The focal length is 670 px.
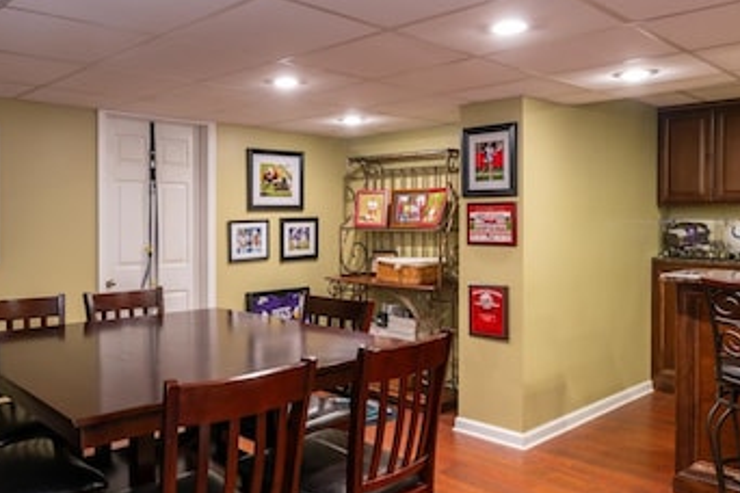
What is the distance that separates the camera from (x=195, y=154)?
5107 mm

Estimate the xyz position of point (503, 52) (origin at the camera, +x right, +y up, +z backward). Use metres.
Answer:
(0.58, 0.88, -3.19)

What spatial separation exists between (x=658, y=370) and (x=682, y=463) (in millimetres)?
2255

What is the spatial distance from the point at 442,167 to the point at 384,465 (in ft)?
10.9

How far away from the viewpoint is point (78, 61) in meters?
2.99

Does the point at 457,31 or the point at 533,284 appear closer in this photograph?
the point at 457,31

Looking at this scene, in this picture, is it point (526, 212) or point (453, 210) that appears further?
point (453, 210)

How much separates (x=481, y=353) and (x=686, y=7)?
8.38 ft

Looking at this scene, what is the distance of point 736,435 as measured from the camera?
3652 mm

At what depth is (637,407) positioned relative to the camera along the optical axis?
17.8 feet

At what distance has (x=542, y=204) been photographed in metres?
4.51

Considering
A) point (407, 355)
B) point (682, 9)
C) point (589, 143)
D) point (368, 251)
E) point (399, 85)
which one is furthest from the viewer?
point (368, 251)

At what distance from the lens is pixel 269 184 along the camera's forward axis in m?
5.56

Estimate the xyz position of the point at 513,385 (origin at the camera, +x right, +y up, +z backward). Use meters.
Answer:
(0.87, -0.87, -4.45)

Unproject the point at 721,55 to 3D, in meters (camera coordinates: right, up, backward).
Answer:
(1.62, 0.91, -3.47)

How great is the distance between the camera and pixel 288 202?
573cm

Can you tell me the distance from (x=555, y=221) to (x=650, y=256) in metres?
1.61

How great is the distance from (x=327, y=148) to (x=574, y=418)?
2968mm

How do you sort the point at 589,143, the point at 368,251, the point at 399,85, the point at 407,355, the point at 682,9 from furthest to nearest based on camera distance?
1. the point at 368,251
2. the point at 589,143
3. the point at 399,85
4. the point at 682,9
5. the point at 407,355

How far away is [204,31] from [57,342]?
1363 mm

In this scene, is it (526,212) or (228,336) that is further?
(526,212)

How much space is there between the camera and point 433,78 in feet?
12.1

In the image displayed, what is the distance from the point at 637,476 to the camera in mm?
4015
